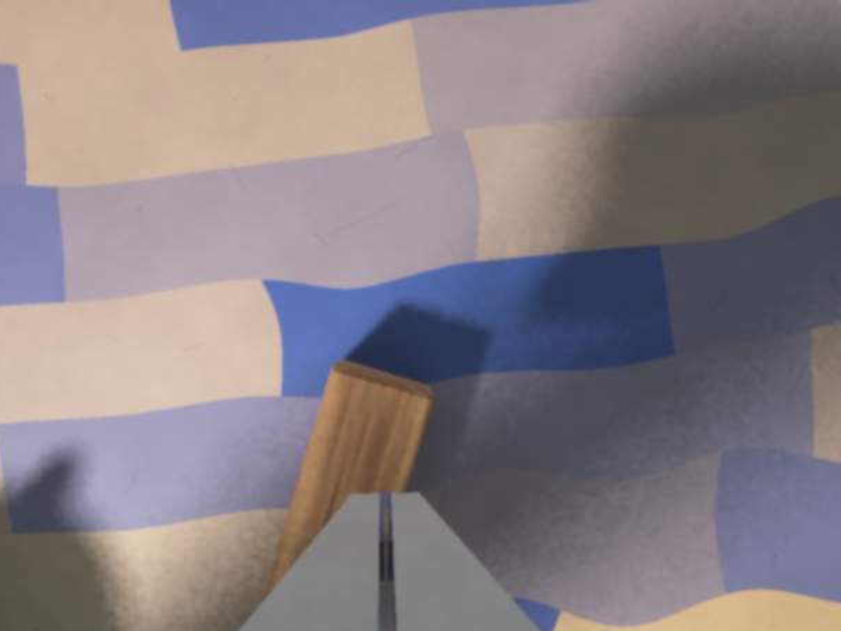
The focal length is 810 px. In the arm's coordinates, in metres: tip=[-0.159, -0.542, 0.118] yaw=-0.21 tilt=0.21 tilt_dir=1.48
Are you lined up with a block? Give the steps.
Block: pixel (352, 453)
Going straight down, the gripper lands at: (389, 463)
Offset right in the image ≈ -0.010 m
Offset up in the image ≈ 0.003 m
Image right, in the arm's axes = (cos(yaw), sin(yaw)) = (cos(-0.21), sin(-0.21)) = (0.978, -0.208)
Image up, in the arm's axes = (-sin(yaw), cos(yaw)) = (0.208, 0.978)
Move = offset right × image right + offset up × image up = -0.010 × (0.978, -0.208) + 0.003 × (0.208, 0.978) = (-0.009, 0.005) m
New position = tip + move = (-0.159, -0.542) + (-0.009, 0.005) = (-0.168, -0.537) m
Length of the move = √((-0.009)² + 0.005²) = 0.010 m
Lined up (within 0.02 m)? 0.010 < 0.02, so yes
